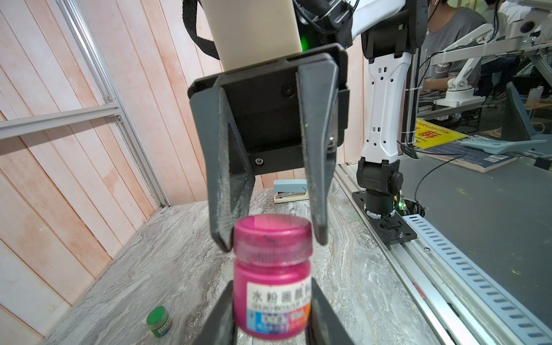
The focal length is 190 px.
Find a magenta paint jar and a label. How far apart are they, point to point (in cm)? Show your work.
Magenta paint jar: at (259, 314), depth: about 6.6 cm
Label: at (279, 304), depth: about 6.6 cm
Difference across the image: about 0.7 cm
Depth difference = 6.6 - 6.6 = 0.0 cm
Distance = sqrt(difference across the image^2 + depth difference^2) = sqrt(0.7^2 + 0.0^2) = 0.7 cm
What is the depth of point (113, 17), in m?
0.572
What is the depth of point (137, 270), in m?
0.502
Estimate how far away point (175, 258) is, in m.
0.515
